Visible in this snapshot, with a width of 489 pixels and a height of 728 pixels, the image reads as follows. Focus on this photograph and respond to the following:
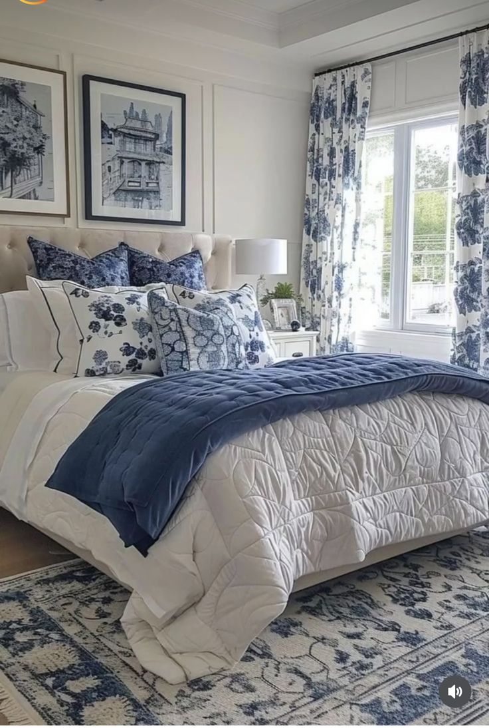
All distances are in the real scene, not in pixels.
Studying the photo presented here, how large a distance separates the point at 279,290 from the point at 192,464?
3.11 metres

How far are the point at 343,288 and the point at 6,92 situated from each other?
2.61 m

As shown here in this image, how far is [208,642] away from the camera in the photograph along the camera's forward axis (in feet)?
6.72

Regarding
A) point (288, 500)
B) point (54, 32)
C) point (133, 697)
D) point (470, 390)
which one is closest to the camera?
point (133, 697)

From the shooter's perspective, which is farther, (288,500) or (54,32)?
(54,32)

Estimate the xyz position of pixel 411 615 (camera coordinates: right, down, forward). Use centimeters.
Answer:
(54, 81, 234)

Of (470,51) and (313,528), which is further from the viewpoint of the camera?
(470,51)

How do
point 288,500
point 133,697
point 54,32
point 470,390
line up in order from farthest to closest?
1. point 54,32
2. point 470,390
3. point 288,500
4. point 133,697

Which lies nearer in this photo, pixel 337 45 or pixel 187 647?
pixel 187 647

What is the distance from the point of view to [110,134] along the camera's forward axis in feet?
14.4

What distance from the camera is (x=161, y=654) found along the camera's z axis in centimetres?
204

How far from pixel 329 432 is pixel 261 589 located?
0.63m

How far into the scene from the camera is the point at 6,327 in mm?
3479

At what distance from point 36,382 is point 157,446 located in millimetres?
1225

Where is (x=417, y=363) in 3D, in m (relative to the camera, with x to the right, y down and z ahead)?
(0.70, 0.00, 2.92)

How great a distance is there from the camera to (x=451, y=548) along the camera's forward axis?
292 cm

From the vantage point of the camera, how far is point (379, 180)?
5.25 metres

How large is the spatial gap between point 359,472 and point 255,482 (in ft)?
1.54

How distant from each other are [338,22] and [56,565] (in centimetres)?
364

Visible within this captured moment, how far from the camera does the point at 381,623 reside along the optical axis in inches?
90.0

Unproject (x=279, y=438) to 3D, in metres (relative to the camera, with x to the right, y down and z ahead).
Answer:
(0.11, 0.24, 2.31)

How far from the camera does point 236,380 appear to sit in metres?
2.52

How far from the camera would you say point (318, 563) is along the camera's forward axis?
2.28 metres
